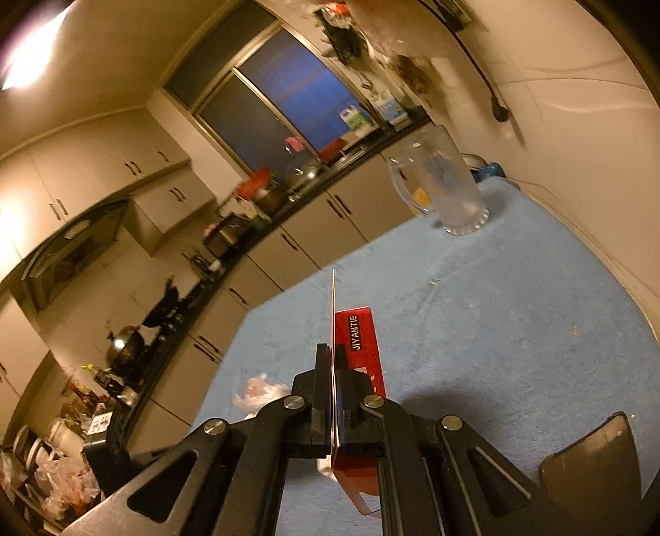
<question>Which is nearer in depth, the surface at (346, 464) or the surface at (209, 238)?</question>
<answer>the surface at (346, 464)</answer>
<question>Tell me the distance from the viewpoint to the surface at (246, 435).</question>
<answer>6.5 centimeters</answer>
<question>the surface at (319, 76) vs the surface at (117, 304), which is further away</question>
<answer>the surface at (319, 76)</answer>
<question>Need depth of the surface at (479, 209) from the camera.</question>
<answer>30.9 centimeters</answer>
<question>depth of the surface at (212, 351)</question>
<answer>117.8 centimeters</answer>
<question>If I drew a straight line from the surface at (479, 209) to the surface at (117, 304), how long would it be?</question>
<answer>186.1 centimeters</answer>
